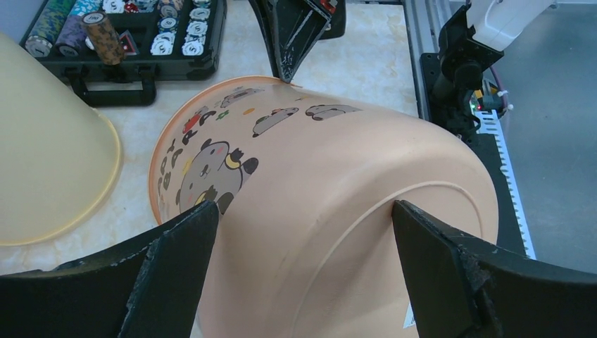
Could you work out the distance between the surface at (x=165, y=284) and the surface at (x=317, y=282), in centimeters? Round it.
I'd say 6 centimeters.
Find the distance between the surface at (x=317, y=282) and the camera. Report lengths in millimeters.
About 126 millimeters.
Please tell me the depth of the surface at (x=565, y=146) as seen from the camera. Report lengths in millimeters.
Looks like 489 millimeters.
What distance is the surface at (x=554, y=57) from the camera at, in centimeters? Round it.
The camera is 57 centimeters from the surface at (x=554, y=57).
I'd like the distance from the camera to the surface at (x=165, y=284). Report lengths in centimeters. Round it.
The depth is 9 centimeters.
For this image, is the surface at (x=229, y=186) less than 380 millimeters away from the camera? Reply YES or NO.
YES
